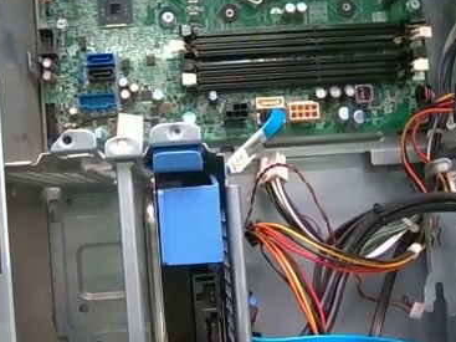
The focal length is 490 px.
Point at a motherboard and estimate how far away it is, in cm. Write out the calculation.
Location: (213, 11)
Opposite edges: (39, 18), (421, 18)
Span in the image = 421 - 39 = 382 px
True span ≈ 24.7 cm
Depth = focal length * true span / span in the image = 490 * 24.7 / 382 = 31.7 cm
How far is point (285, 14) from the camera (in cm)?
31.5
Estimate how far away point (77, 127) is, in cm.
31.0
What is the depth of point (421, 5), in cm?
31.9
